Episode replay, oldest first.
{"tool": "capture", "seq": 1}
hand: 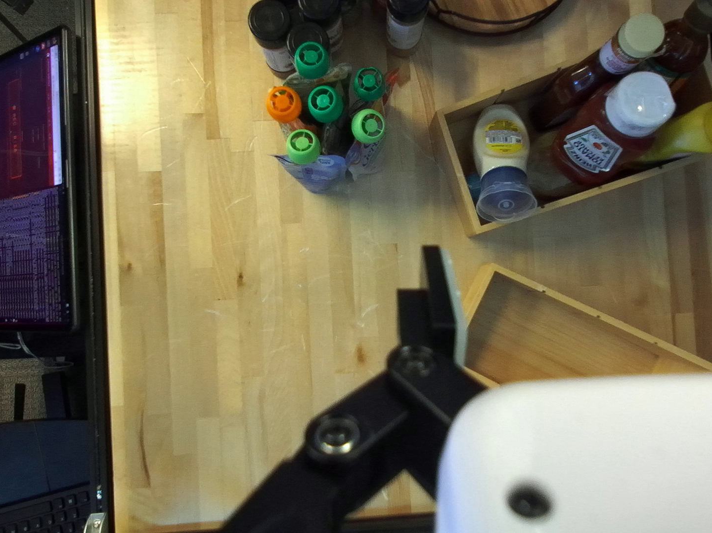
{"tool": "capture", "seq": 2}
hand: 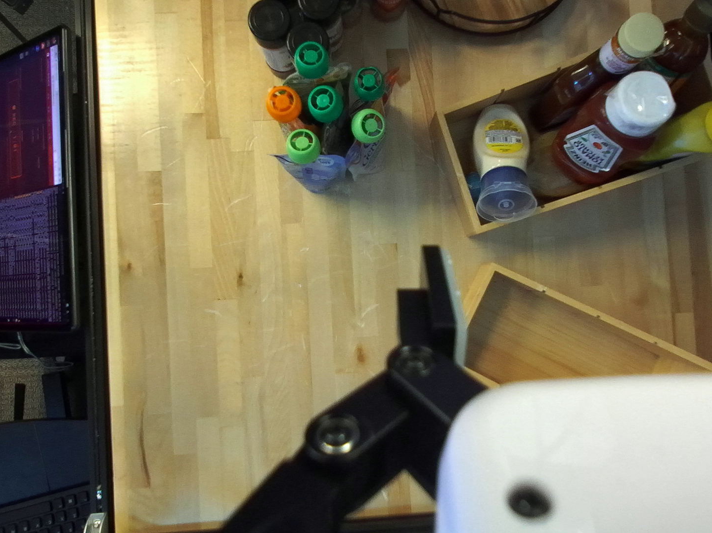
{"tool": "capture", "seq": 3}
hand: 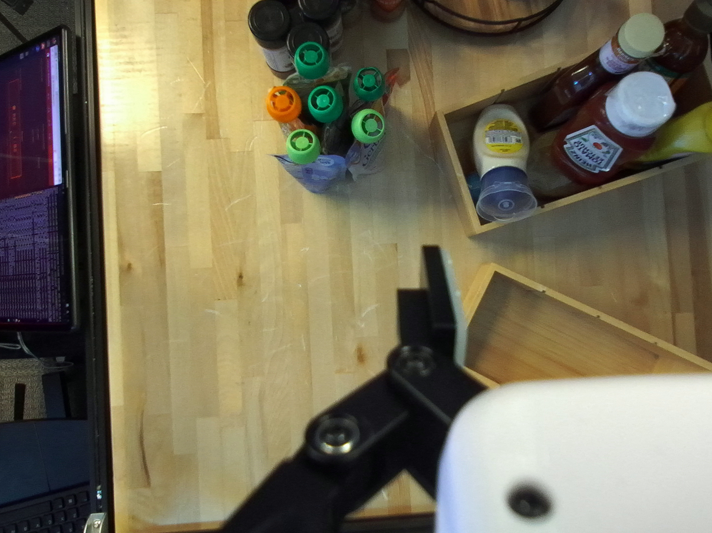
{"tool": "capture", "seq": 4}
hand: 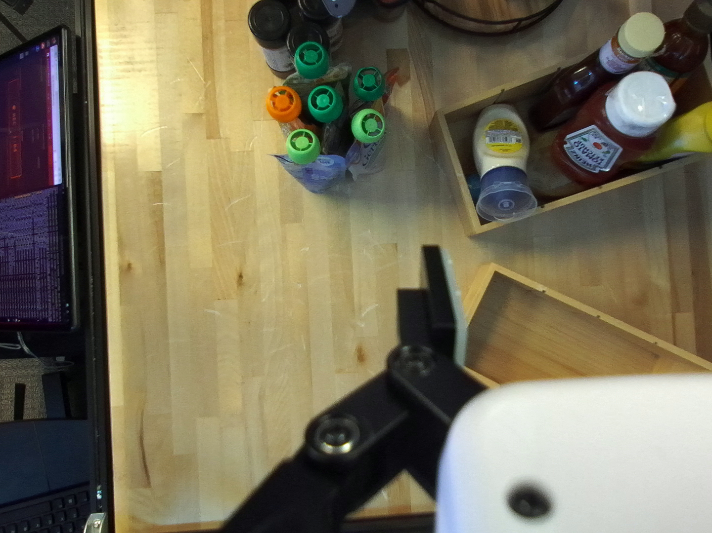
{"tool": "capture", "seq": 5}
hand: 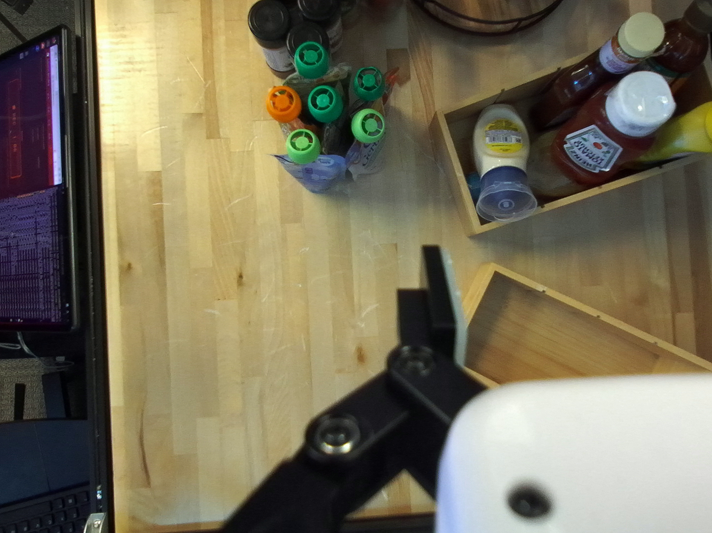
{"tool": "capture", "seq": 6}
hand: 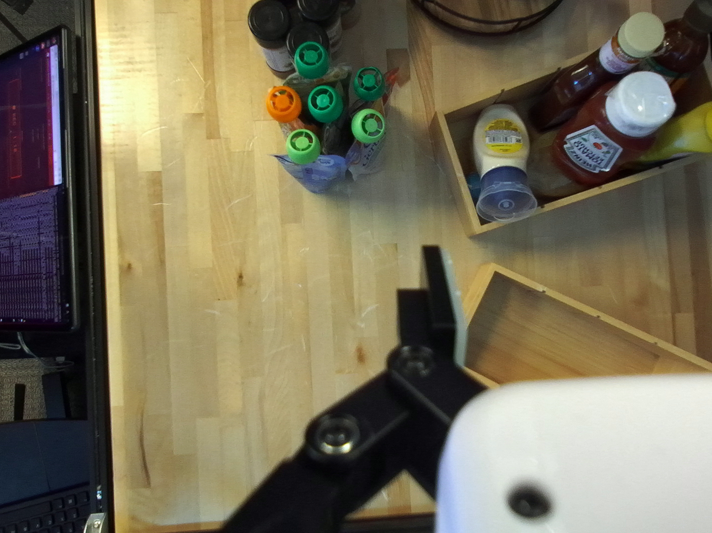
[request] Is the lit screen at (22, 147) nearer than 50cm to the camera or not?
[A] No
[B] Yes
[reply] A
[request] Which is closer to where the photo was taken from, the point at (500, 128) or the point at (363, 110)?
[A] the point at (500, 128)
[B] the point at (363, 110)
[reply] B
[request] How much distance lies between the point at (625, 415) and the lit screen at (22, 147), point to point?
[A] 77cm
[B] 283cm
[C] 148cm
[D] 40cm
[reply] A
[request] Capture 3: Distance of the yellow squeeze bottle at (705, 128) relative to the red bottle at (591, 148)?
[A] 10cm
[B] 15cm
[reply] A
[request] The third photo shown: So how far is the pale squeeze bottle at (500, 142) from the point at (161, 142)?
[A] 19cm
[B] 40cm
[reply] B
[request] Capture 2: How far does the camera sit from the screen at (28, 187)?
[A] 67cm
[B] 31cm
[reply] A
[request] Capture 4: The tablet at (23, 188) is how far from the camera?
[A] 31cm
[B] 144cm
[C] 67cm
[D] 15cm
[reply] C
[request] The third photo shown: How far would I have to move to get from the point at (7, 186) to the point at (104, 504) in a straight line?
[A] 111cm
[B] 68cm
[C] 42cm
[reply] C
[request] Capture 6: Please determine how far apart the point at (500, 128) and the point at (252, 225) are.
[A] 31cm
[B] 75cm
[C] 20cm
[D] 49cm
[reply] A
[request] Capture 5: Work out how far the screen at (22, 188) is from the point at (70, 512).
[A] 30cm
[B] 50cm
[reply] B
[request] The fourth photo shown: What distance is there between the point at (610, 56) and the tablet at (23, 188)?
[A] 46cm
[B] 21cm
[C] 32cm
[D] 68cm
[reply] D
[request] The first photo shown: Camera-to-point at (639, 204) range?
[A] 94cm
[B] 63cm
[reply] B
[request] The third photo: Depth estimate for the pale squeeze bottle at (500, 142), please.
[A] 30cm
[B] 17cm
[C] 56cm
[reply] C
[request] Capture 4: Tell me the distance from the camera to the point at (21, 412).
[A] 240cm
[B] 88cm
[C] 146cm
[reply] C
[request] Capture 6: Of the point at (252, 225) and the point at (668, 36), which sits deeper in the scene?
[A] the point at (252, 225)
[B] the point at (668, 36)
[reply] A
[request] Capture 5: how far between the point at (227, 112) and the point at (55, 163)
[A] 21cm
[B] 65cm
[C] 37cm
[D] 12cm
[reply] A
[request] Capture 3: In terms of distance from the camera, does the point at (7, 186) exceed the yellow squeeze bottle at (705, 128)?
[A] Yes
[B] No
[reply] A
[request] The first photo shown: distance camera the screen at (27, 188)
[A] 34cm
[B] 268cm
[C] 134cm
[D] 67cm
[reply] D
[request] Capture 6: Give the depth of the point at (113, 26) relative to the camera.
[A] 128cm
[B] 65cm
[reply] B
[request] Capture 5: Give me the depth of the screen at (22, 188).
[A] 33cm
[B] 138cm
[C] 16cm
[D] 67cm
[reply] D
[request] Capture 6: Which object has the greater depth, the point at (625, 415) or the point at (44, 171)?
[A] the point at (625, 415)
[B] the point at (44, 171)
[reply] B
